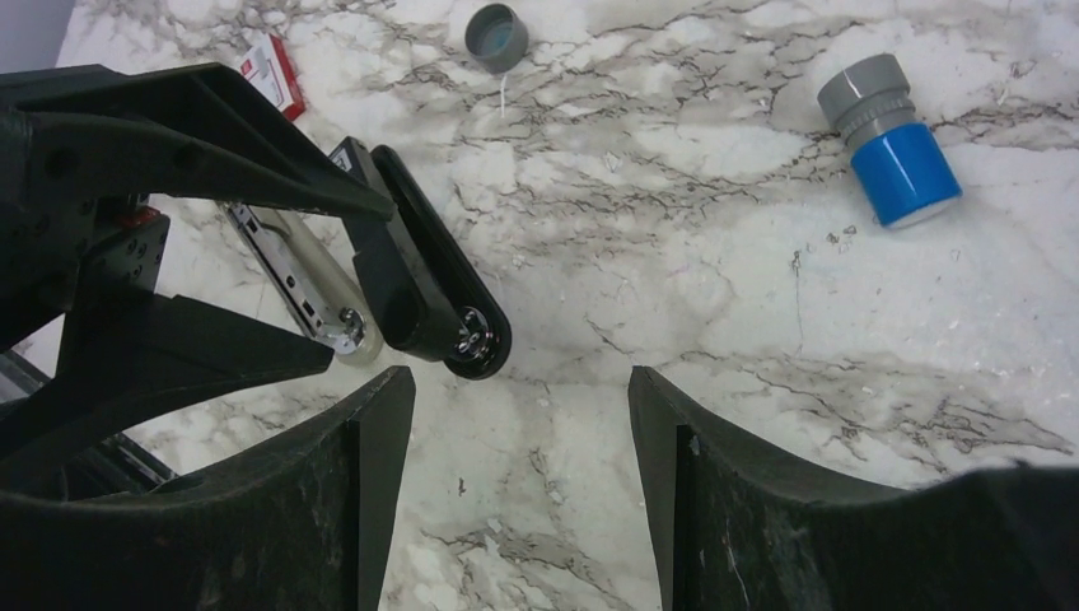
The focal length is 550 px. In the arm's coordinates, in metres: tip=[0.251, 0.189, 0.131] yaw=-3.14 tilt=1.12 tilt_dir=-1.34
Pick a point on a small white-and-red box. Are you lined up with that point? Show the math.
Small white-and-red box: pixel (267, 70)
Where the gripper would land if lowered vertically: (642, 393)
Error right in the picture ≈ -0.250 m
Error up in the picture ≈ 0.227 m
Picture right, in the arm's axes = (cos(yaw), sin(yaw)) = (cos(-3.14), sin(-3.14)) = (-1.000, -0.002)
Picture up, in the arm's axes = (-sin(yaw), cos(yaw)) = (0.002, -1.000)
Move = error right * picture right + error up * picture up = -0.250 * (-1.000, -0.002) + 0.227 * (0.002, -1.000) = (0.250, -0.227) m
Target = tip + move = (0.251, 0.189) + (0.250, -0.227) = (0.501, -0.038) m
Distance to move = sqrt(0.250^2 + (-0.227)^2) = 0.338 m
Lined up (within 0.02 m)? 0.338 >= 0.02, so no
